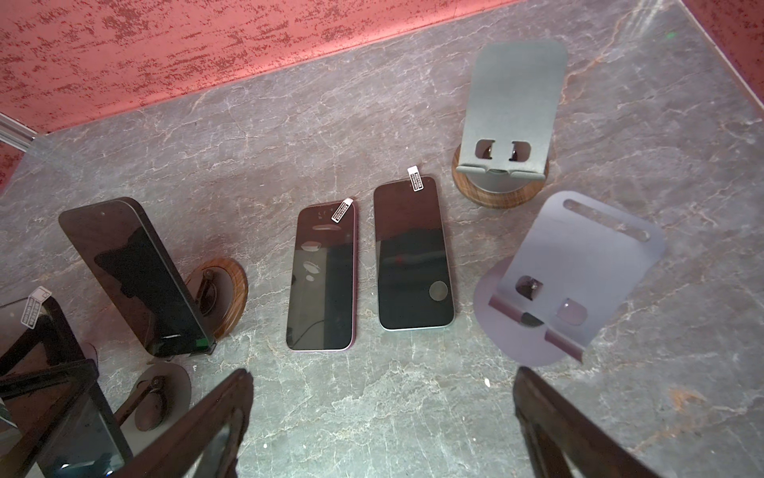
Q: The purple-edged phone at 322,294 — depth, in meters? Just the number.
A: 0.27
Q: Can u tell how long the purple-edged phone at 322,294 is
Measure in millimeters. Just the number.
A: 146
